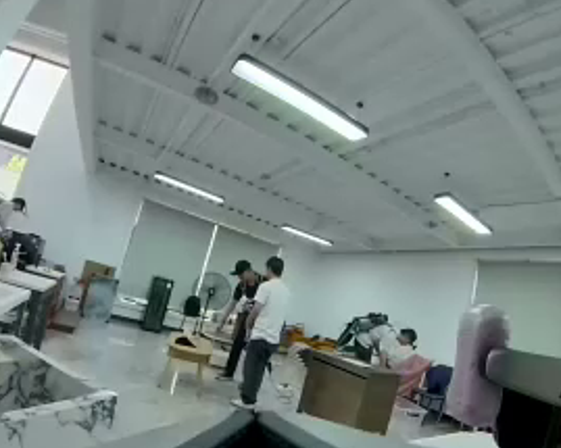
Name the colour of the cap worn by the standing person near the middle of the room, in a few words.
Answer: Black
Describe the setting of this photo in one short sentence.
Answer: It is a large indoor workspace where several people are working among tables and equipment.
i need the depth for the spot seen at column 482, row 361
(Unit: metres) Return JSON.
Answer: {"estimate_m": 0.20}
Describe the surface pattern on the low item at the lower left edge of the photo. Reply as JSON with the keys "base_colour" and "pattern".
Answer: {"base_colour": "white", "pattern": "dark marble-like veining"}
